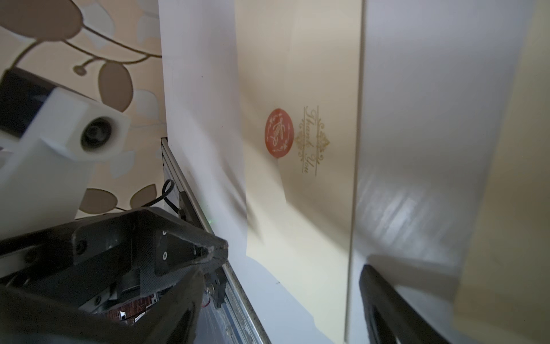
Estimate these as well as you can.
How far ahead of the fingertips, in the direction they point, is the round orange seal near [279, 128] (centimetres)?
6.5 cm.

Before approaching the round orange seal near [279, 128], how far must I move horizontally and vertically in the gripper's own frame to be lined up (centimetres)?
Left 0.1 cm and up 5.3 cm.

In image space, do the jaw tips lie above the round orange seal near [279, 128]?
No.

